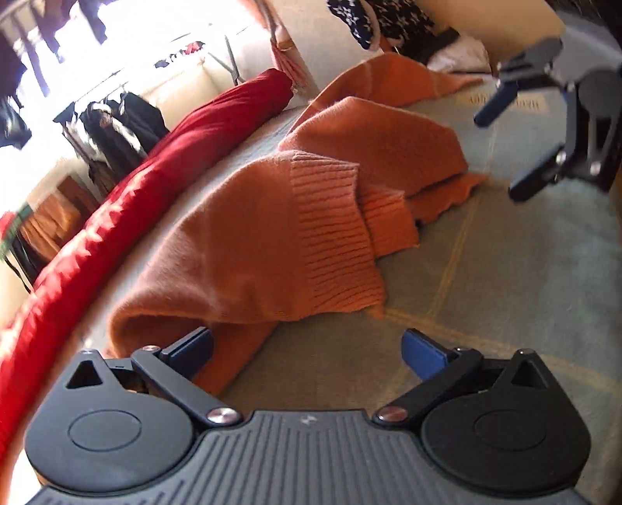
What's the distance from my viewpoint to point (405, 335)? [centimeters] 13.1 centimeters
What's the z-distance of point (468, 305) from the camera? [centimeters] 18.1 centimeters
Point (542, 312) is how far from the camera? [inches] 5.9 inches
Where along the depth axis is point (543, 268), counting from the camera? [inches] 6.7 inches
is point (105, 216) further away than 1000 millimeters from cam no
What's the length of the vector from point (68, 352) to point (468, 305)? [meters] 0.674 meters
